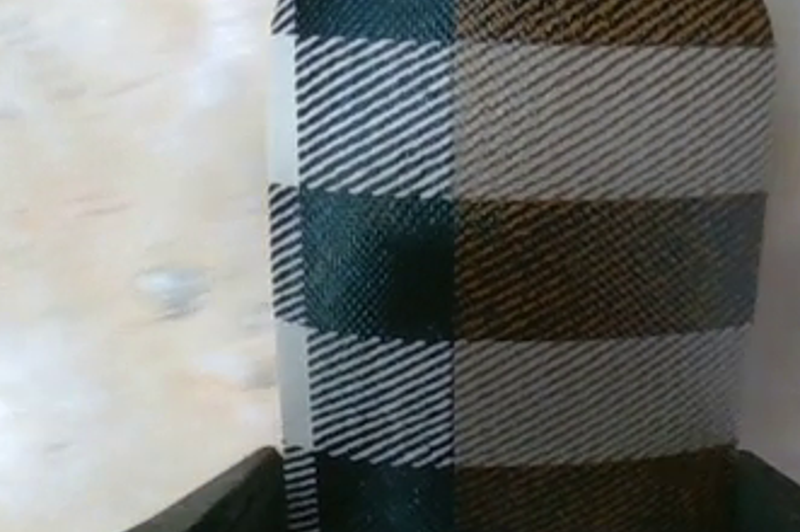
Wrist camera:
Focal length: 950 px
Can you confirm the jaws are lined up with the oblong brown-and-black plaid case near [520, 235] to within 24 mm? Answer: no
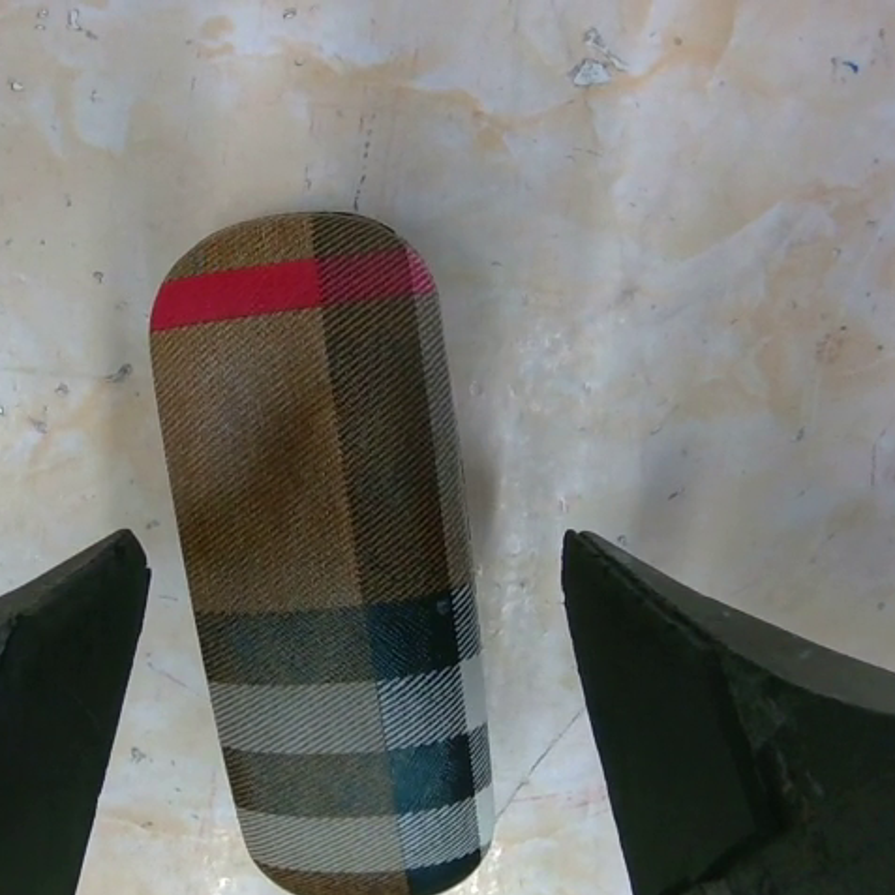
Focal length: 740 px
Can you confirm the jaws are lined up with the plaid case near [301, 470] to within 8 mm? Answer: no
